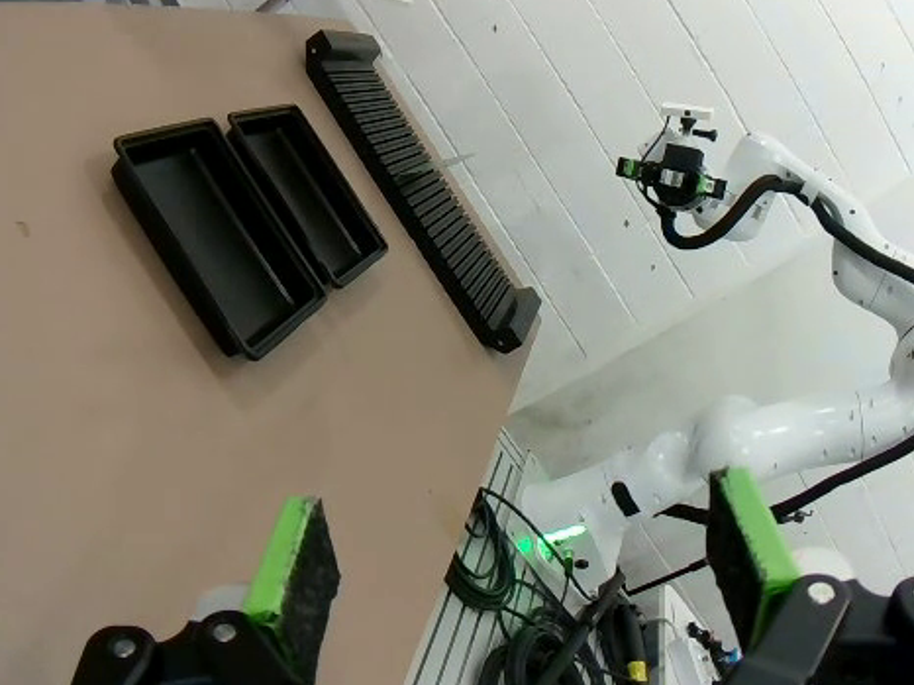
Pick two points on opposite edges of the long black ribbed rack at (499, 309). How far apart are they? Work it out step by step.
Physical size ≈ 47.3 cm
Edge pixels: (324, 31), (523, 342)
Size in pixels = sqrt((523 - 324)^2 + (342 - 31)^2) = 369 px
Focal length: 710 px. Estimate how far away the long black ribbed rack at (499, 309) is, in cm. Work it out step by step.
Distance from the camera = focal length * physical size / size in pixels = 710 * 47.3 / 369 = 91.0 cm
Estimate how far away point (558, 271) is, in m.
2.079
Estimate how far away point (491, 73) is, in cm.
198.1
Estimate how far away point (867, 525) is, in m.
2.107
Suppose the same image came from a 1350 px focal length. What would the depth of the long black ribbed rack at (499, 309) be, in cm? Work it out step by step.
Distance from the camera = focal length * physical size / size in pixels = 1350 * 47.3 / 369 = 173.0 cm
